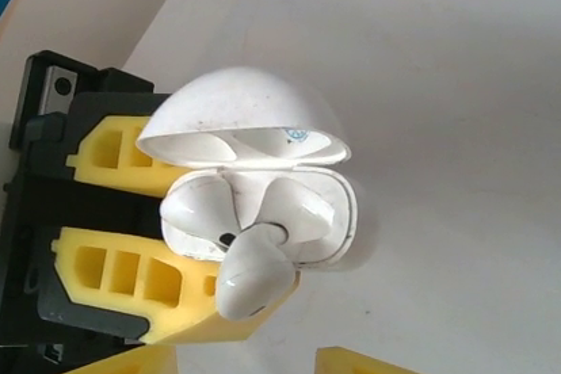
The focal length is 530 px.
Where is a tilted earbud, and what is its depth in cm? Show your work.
Location: (256, 274)
Endpoints: (216, 288), (286, 256)
Span in the image = sqrt((286 - 216)**2 + (288 - 256)**2) = 77 px
True span ~ 1.5 cm
Depth = focal length * true span / span in the image = 530 * 1.5 / 77 = 10.3 cm
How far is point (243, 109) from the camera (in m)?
0.100
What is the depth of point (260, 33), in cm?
47.0
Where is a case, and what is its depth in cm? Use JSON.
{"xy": [331, 221], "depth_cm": 10.3}
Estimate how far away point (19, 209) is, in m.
0.151
